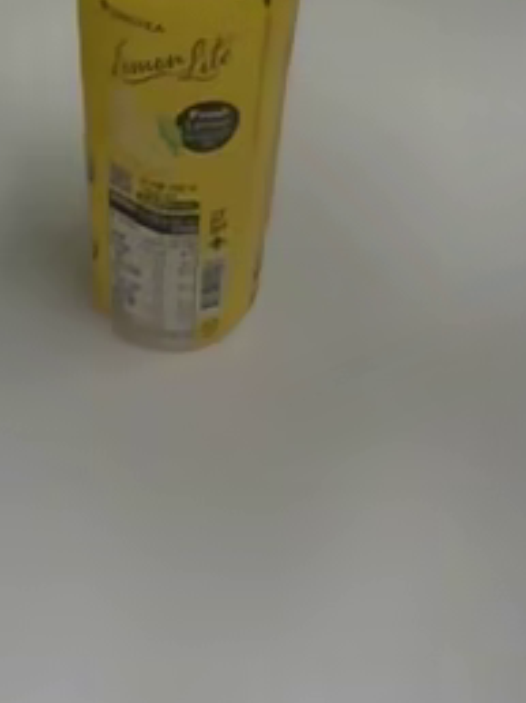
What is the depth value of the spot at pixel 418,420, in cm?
39.3
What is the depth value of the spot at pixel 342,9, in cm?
52.5
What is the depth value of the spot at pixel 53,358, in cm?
39.4
